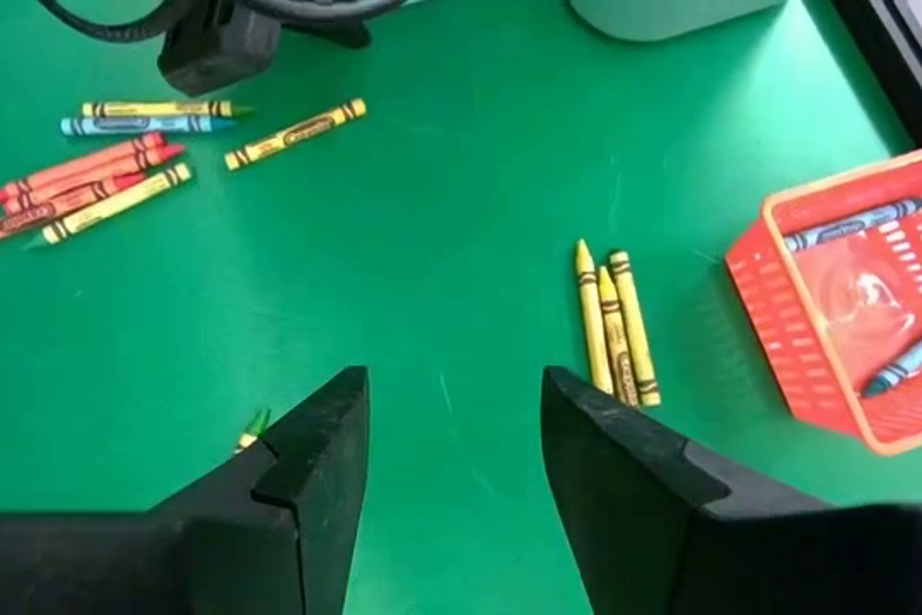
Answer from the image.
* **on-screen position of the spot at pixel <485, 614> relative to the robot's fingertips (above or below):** below
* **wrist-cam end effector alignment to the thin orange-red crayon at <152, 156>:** 14.5 cm to the left, 2.6 cm up
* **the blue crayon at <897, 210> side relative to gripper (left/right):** right
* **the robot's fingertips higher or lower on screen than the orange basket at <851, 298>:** lower
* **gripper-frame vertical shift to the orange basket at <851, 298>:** 4.2 cm down
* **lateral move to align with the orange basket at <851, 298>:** 21.5 cm to the right
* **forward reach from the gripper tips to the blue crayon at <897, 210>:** 19.1 cm
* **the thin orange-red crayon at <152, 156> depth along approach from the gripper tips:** 19.7 cm
